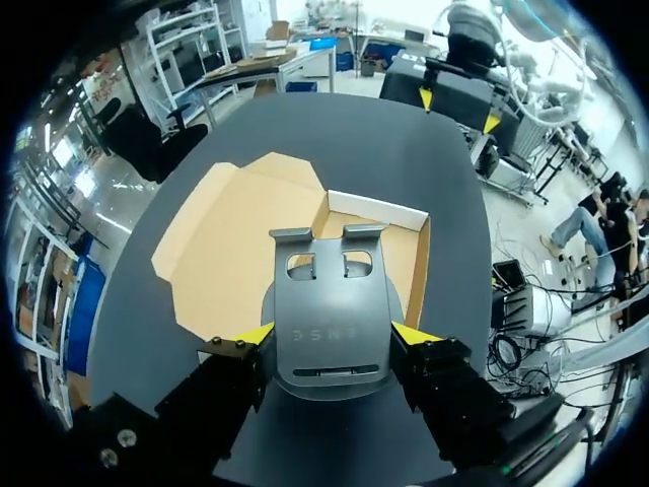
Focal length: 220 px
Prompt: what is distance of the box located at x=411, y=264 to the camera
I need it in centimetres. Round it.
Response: 28

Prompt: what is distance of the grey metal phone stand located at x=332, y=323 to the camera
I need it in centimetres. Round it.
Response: 11

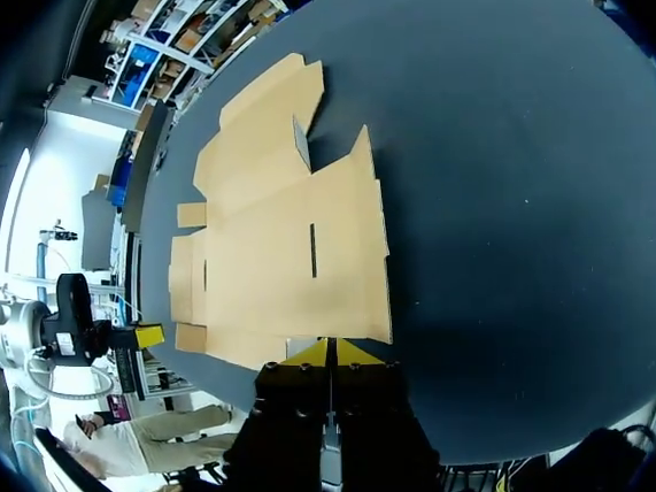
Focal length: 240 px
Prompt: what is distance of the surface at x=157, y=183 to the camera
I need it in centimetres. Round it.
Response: 61

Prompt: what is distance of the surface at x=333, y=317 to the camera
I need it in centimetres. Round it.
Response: 17

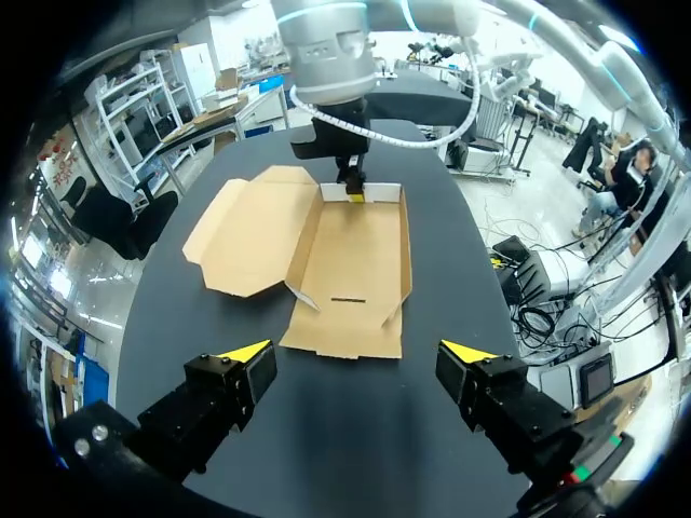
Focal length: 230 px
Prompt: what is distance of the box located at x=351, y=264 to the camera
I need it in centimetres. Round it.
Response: 32

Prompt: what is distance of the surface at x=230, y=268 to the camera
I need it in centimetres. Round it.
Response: 27

